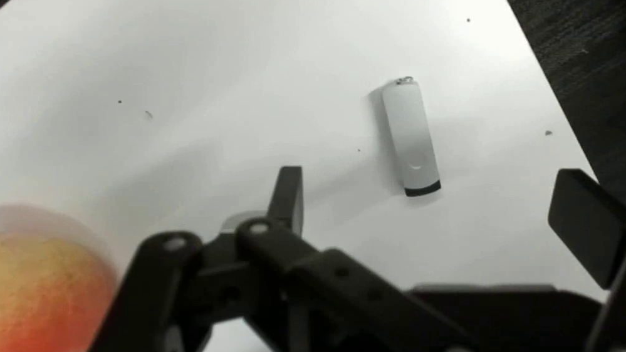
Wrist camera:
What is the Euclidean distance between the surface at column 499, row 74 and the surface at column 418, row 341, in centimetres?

Estimated: 16.0cm.

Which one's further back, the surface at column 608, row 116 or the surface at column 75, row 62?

The farther one is the surface at column 608, row 116.

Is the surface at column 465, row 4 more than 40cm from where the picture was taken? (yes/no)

No

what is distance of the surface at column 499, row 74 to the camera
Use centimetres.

Roughly 19.8cm from the viewpoint.

